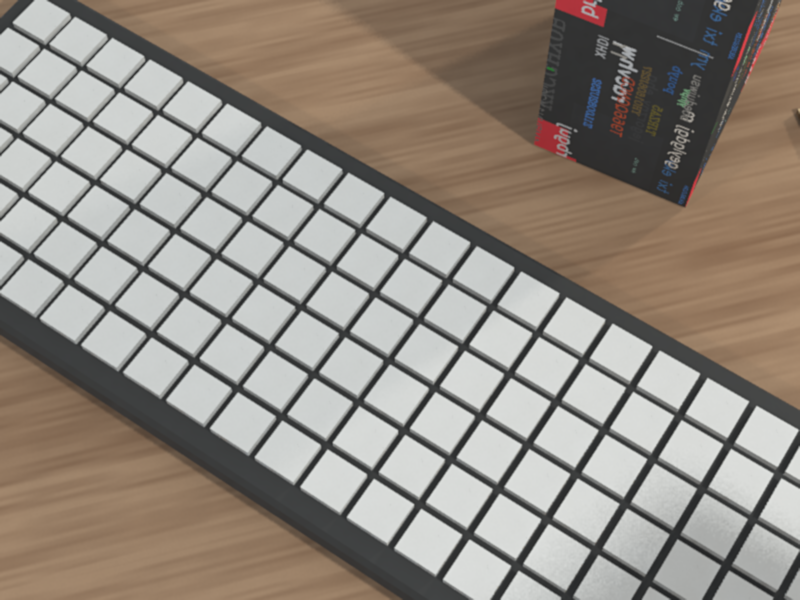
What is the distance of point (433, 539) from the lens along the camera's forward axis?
1.497ft

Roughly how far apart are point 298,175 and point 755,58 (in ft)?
0.623

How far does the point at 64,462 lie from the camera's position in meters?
0.490

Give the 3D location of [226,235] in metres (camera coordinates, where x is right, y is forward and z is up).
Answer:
(-0.064, 0.509, 0.024)

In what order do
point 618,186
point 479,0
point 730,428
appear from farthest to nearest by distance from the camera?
point 479,0 → point 618,186 → point 730,428

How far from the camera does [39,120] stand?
53.2 centimetres

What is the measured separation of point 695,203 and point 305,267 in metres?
0.155

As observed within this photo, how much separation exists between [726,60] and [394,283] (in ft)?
0.455

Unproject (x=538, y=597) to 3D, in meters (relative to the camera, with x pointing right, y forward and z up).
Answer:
(0.045, 0.447, -0.096)

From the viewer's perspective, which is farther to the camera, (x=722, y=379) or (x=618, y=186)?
(x=618, y=186)

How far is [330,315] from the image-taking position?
0.494 metres

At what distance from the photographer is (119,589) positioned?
1.539 feet

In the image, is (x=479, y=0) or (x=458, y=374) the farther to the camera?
(x=479, y=0)

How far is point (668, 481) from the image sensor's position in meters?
0.465

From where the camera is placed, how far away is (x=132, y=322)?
1.627 feet

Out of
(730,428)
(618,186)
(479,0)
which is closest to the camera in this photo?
(730,428)

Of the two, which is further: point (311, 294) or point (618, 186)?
point (618, 186)

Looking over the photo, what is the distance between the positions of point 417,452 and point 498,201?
0.118m

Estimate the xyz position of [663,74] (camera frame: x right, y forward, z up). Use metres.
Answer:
(0.091, 0.476, 0.078)

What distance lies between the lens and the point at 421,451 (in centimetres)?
47.0

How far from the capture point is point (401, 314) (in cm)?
49.4

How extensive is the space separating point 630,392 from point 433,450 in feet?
0.237

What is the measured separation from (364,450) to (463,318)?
0.200 ft
